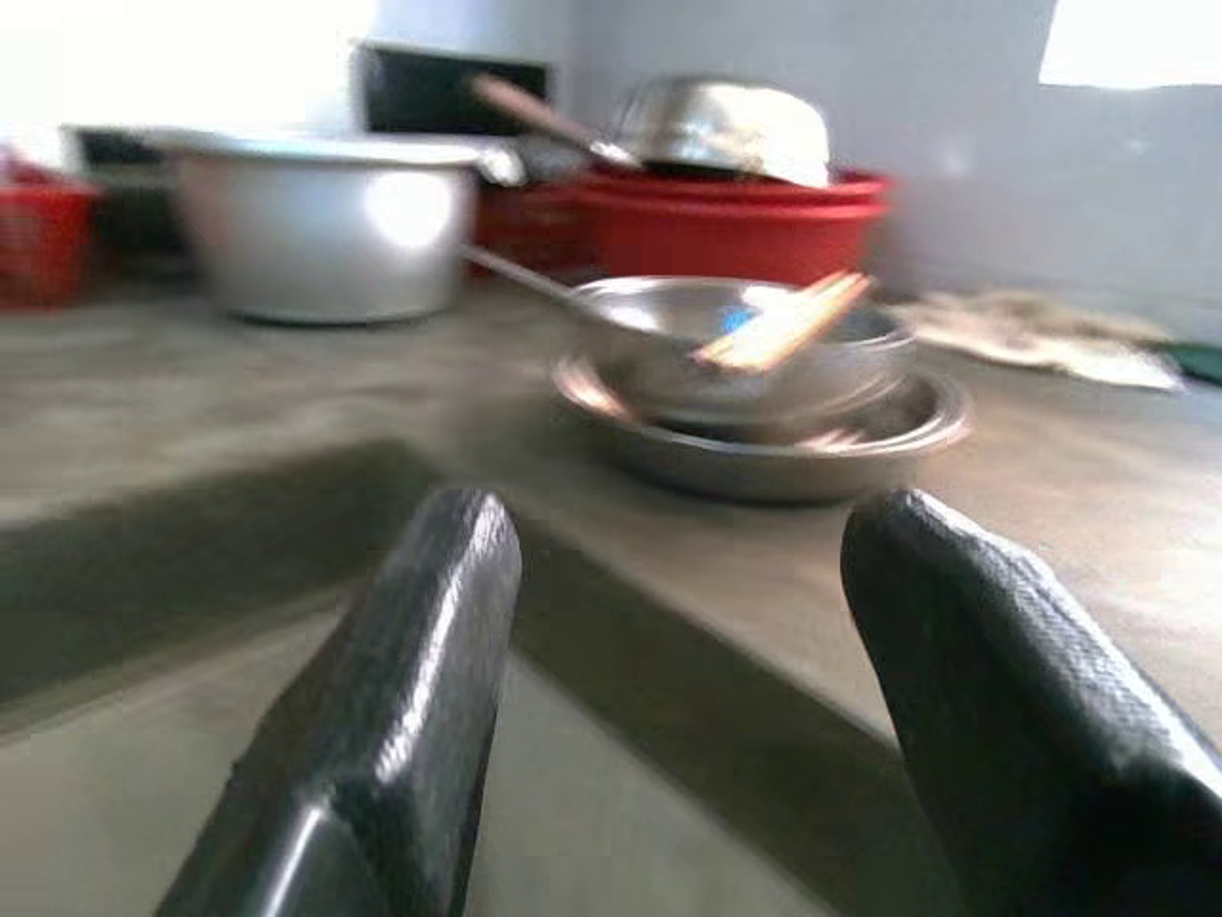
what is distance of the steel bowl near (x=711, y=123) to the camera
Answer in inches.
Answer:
around 23.9 in
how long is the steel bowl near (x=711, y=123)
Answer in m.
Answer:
around 0.173 m
